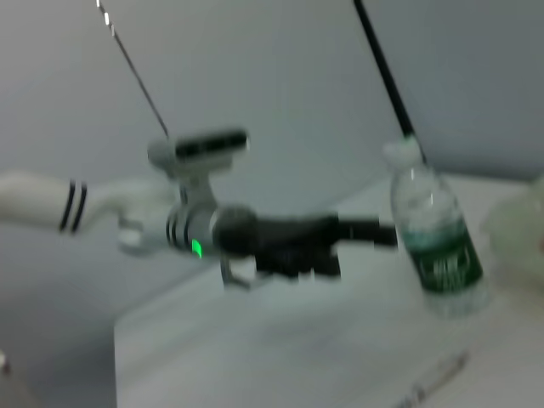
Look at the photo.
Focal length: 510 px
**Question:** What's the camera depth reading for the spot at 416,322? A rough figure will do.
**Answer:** 0.51 meters

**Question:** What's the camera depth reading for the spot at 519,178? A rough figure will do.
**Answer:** 0.77 meters

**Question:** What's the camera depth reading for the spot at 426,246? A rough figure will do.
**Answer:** 0.47 meters

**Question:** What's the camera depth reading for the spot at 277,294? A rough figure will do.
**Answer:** 0.70 meters

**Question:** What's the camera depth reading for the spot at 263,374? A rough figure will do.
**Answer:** 0.53 meters

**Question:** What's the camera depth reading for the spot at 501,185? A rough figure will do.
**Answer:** 0.74 meters

